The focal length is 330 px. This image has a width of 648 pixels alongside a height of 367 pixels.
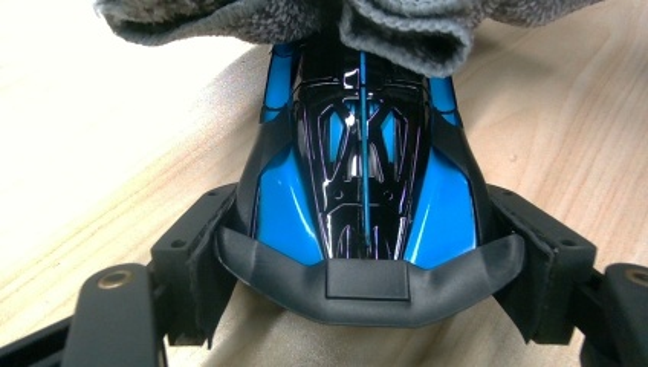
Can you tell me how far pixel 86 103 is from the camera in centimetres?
14.0

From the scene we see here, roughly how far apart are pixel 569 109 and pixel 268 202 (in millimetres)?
134

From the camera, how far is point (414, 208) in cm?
7.3

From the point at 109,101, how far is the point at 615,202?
7.82 inches

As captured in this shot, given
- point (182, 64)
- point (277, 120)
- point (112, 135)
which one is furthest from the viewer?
point (182, 64)

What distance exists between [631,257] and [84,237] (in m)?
0.177

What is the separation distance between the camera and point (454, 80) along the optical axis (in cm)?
14.4

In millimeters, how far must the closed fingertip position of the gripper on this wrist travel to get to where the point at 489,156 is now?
56

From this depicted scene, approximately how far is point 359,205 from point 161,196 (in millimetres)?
79

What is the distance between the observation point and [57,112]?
0.451 ft

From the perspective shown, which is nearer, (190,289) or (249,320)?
(190,289)

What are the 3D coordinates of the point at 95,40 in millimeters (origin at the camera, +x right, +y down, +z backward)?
(-112, -70, -161)

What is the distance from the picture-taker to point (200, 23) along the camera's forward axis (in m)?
0.090

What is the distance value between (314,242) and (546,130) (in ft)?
0.373

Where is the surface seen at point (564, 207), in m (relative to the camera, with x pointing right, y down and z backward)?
(0.083, 0.008, -0.113)

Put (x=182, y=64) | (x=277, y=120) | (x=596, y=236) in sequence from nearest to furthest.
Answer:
(x=277, y=120)
(x=596, y=236)
(x=182, y=64)

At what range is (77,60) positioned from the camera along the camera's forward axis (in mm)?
154

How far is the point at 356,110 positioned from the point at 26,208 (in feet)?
0.394

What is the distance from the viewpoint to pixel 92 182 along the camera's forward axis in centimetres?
12.0

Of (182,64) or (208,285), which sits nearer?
(208,285)

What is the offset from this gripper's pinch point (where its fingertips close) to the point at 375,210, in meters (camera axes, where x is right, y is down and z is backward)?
(0.001, -0.001, 0.040)

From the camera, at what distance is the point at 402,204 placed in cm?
7.3

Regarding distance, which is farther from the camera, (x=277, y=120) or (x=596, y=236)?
(x=596, y=236)

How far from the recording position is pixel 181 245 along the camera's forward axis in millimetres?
64

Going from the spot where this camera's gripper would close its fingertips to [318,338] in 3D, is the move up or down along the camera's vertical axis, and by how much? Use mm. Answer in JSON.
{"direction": "down", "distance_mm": 37}

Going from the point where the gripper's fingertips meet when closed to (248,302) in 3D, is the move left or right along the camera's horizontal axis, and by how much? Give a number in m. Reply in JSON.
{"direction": "left", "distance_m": 0.033}

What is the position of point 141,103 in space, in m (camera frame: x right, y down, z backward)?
(-0.077, -0.034, -0.139)
